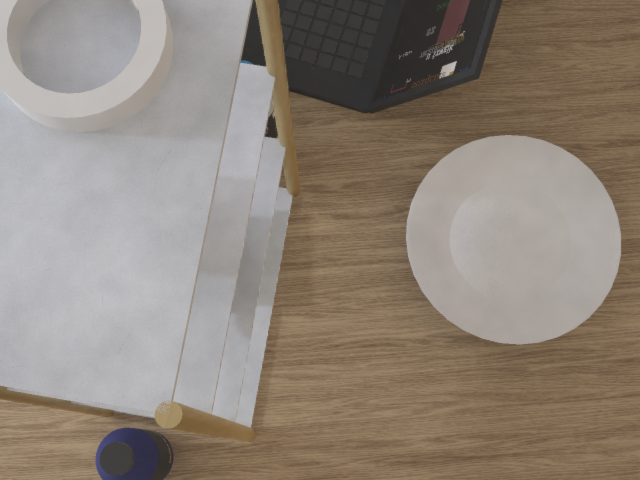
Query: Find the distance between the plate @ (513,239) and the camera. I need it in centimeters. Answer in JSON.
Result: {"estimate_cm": 107.1}
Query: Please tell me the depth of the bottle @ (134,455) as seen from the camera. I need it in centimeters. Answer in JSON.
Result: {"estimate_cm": 89.5}
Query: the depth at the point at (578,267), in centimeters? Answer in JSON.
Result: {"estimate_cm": 105.9}
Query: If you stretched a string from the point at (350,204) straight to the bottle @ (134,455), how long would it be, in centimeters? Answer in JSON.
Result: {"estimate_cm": 37.2}
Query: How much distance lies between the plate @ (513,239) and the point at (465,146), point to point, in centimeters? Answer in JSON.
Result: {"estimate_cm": 11.7}
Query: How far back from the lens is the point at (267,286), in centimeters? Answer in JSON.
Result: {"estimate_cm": 106.0}
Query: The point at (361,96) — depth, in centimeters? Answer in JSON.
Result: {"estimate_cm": 110.1}
